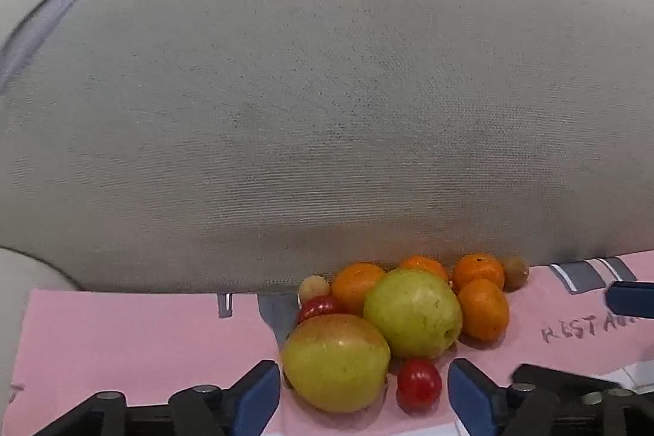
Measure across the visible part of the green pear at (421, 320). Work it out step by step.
Actual size ≈ 6.0 cm
Edge pixels: (385, 275), (445, 350)
Apparent size = sqrt((445 - 385)^2 + (350 - 275)^2) = 96 px
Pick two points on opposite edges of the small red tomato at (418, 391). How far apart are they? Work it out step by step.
Actual size ≈ 3.4 cm
Edge pixels: (418, 414), (420, 359)
Apparent size = sqrt((420 - 418)^2 + (414 - 359)^2) = 55 px
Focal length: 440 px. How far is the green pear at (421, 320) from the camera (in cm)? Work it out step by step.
Distance from the camera = focal length * actual size / apparent size = 440 * 6.0 / 96 = 27.5 cm
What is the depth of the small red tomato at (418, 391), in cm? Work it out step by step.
Distance from the camera = focal length * actual size / apparent size = 440 * 3.4 / 55 = 27.2 cm
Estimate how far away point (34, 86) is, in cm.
23.9
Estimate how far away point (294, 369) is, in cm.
24.3
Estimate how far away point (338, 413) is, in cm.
24.7
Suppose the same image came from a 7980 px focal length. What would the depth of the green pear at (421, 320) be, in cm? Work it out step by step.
Distance from the camera = focal length * actual size / apparent size = 7980 * 6.0 / 96 = 498.8 cm
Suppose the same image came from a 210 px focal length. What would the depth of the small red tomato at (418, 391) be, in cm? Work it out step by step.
Distance from the camera = focal length * actual size / apparent size = 210 * 3.4 / 55 = 13.0 cm
